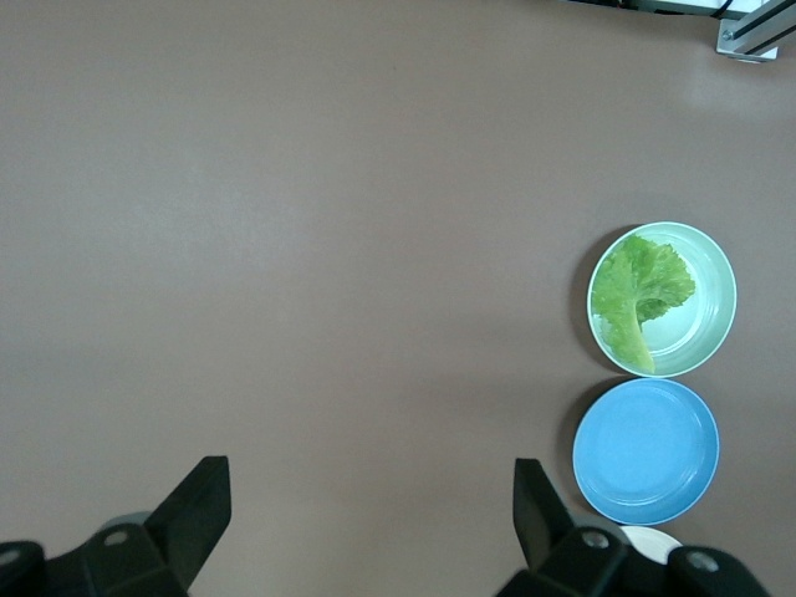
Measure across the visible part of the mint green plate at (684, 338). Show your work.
True size ≈ 19.9 cm
Edges: (661, 222), (661, 377)
Size in pixels = 377 - 222 = 155 px
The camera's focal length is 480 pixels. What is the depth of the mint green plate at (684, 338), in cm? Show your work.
Depth = focal length · true size / size in pixels = 480 · 19.9 / 155 = 61.6 cm
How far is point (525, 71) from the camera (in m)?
0.60
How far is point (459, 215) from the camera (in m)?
0.61
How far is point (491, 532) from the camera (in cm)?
64.3
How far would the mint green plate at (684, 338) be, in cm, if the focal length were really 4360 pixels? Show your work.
Depth = focal length · true size / size in pixels = 4360 · 19.9 / 155 = 559.8 cm
